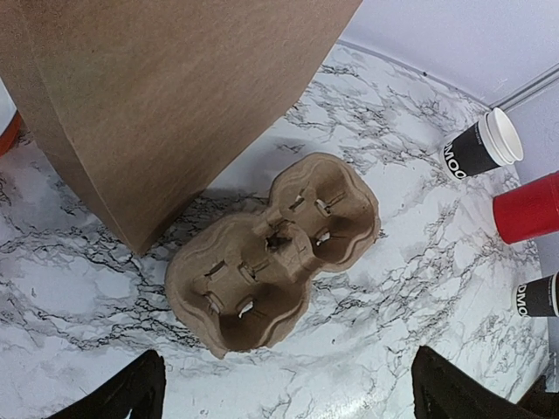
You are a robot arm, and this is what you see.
measured fingertip distance to the brown cardboard carrier near 238,283 = 6.7 inches
